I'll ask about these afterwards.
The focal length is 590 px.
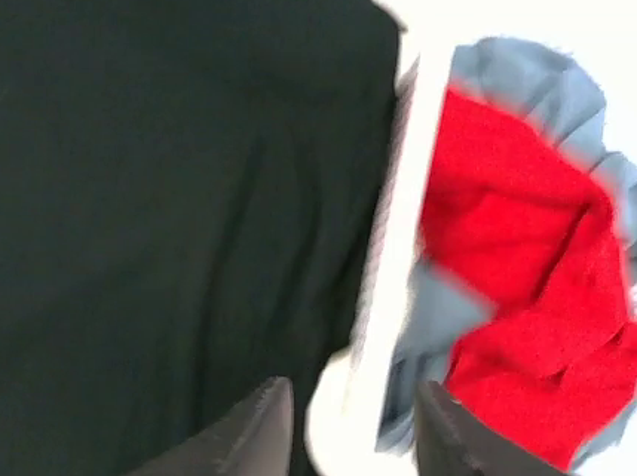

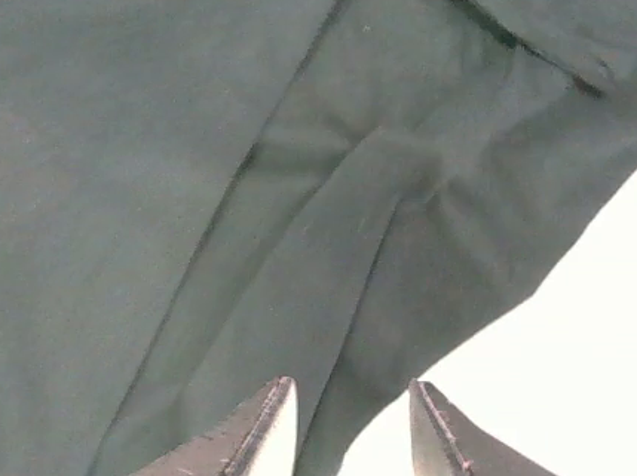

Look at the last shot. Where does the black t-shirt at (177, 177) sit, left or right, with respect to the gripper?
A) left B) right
A
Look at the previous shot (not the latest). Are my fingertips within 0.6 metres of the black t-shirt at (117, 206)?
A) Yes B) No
A
